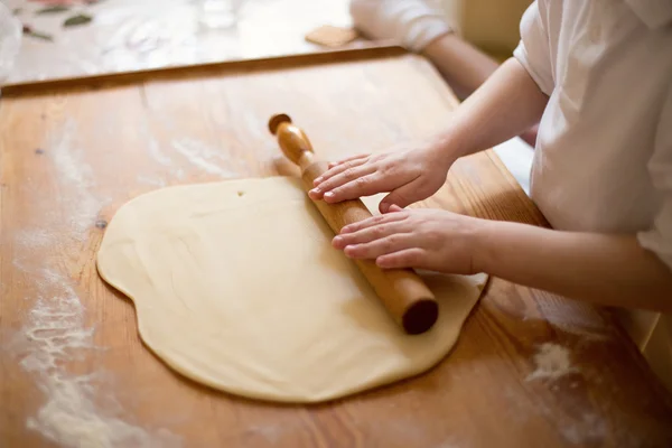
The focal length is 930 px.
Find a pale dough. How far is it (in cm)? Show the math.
Location: (266, 295)
Edges: (104, 238), (444, 355)
Span in pixels = √((444 - 104)² + (355 - 238)²) = 360 px
Physical span ≈ 33.9 cm
Distance from the camera = focal length × physical span / span in pixels = 930 × 33.9 / 360 = 87.6 cm
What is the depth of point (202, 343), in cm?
84.1
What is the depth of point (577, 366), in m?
0.822
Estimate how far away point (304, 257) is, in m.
0.927
